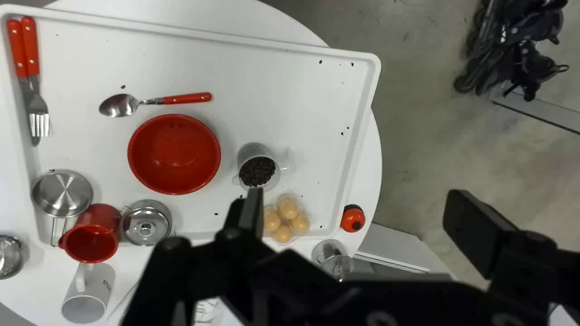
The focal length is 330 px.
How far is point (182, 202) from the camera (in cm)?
71.0
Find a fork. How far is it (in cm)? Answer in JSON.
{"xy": [32, 63], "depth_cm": 53.1}
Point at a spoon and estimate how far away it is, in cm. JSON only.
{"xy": [156, 101], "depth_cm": 60.5}
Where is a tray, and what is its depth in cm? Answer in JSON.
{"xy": [294, 104], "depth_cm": 67.8}
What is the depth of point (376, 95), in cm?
155.8
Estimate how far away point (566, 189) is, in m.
2.216
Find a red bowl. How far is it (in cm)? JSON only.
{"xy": [174, 154], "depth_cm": 64.8}
